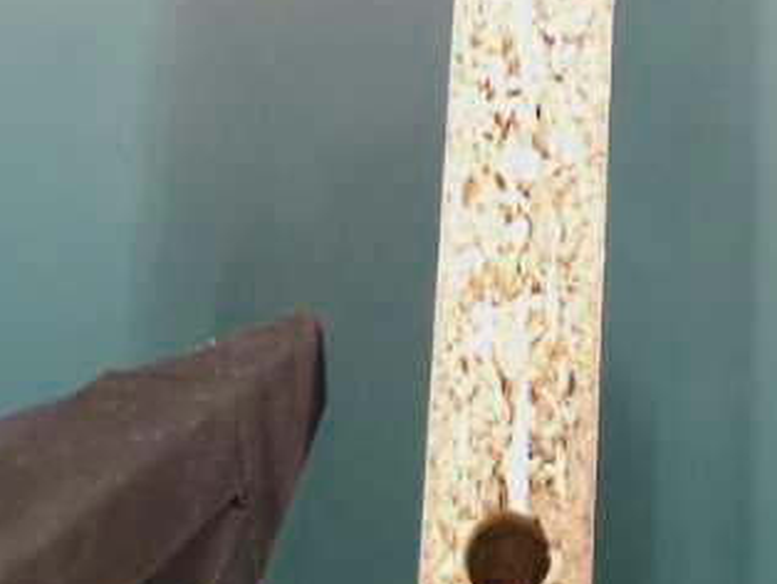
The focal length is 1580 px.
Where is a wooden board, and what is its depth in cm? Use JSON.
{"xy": [525, 204], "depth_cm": 14.1}
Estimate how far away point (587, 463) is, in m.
0.136
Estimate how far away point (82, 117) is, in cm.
19.5
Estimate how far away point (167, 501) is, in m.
0.123
